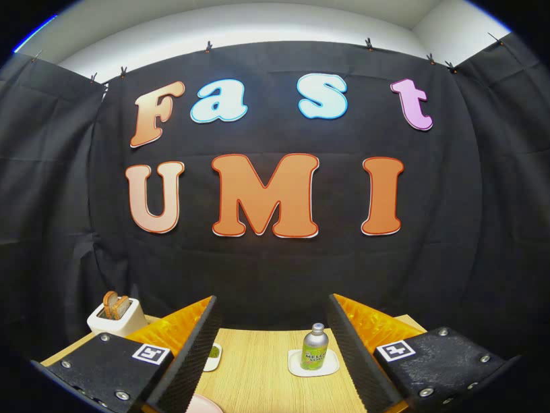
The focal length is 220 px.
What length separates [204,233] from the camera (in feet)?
2.549

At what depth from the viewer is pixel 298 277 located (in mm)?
748

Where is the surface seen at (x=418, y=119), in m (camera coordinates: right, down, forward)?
(0.591, -0.415, 0.703)

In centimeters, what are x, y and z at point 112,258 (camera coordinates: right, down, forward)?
(-79.5, 29.1, 83.6)

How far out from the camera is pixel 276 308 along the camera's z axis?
0.754 metres

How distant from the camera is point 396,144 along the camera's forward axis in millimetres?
713

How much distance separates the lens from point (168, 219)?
79.0cm

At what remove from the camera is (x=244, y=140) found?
761 mm

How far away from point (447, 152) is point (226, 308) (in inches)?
46.02

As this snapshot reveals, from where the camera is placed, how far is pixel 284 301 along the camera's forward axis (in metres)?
0.752

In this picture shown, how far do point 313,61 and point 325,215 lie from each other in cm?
75.2

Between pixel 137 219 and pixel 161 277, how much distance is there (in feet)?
0.989

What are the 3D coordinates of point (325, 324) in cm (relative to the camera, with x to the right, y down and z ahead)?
(19.8, 53.1, 73.4)

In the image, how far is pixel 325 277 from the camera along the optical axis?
0.743 metres

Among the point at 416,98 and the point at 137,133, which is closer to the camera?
the point at 416,98

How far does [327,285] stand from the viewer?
743mm

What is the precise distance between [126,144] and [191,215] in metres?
0.533

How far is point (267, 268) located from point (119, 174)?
814mm

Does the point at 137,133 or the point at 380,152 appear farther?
the point at 137,133

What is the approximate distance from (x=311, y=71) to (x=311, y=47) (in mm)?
196

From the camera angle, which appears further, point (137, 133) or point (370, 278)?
point (137, 133)
